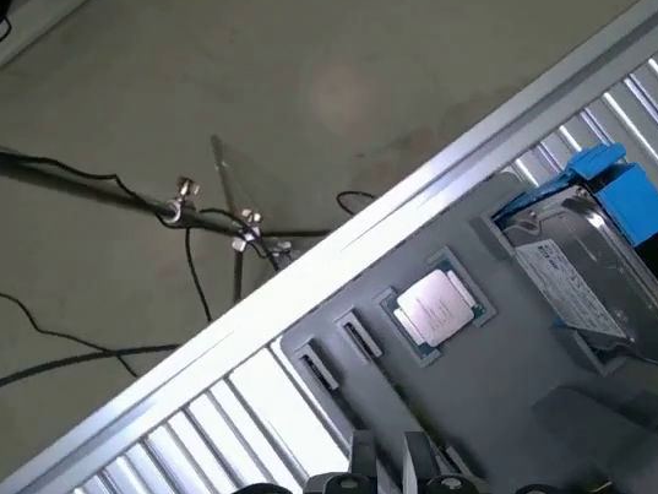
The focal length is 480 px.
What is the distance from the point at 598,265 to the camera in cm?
20.6

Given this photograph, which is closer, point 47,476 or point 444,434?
point 444,434

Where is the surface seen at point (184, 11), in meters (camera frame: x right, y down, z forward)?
(-0.376, -0.613, 1.289)

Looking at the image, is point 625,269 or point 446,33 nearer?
point 625,269

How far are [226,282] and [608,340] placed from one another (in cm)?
101.5

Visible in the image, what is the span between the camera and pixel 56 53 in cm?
132.1

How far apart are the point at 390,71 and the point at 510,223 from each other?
3.374 feet

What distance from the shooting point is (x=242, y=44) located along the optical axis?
1.264 m

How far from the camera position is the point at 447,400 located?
32.5 cm

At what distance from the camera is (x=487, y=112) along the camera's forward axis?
3.869ft

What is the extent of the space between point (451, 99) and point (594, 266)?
1.067 meters

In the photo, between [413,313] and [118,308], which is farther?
[118,308]

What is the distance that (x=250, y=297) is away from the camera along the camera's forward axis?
1.164 ft

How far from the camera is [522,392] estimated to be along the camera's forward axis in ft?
1.050

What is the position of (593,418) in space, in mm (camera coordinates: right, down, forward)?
(145, 94, 253)

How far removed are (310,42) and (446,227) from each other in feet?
3.446

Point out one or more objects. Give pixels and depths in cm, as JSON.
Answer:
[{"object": "tray", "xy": [510, 381], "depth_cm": 32.2}, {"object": "chip", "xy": [434, 308], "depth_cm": 31.9}]

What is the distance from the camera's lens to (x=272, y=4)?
4.154ft
